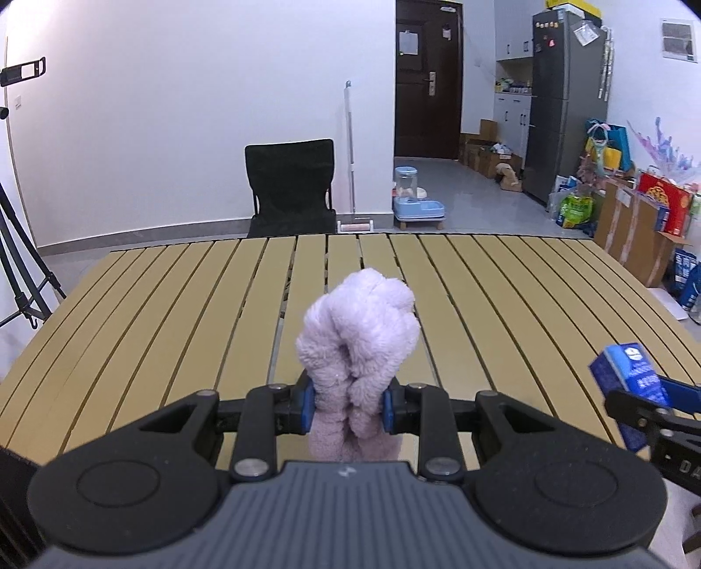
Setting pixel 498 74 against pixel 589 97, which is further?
pixel 498 74

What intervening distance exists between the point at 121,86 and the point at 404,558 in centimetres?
220.8

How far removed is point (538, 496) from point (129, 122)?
7.116ft

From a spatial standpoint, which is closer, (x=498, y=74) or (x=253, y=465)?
(x=253, y=465)

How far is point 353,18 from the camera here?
48.52 inches

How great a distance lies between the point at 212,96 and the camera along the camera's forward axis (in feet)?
4.636

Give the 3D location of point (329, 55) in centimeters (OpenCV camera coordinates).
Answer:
(-9.9, -121.4, 134.9)

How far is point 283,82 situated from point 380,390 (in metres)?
1.749

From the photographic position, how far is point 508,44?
264.5 centimetres

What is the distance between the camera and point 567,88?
5.749ft

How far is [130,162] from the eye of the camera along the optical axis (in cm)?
154.3

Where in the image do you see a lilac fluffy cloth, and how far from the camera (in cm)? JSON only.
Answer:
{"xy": [359, 332], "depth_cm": 11.8}

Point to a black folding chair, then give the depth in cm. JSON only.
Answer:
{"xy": [288, 187], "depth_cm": 127.3}

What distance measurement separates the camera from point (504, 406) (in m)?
0.085

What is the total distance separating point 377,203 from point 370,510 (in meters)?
1.866

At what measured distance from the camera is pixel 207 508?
44 mm

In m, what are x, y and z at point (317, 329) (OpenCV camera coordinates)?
(-0.012, 0.014, 0.124)

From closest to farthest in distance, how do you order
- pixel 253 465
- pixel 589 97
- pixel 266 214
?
pixel 253 465 < pixel 266 214 < pixel 589 97

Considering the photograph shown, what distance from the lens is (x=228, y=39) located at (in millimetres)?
1239
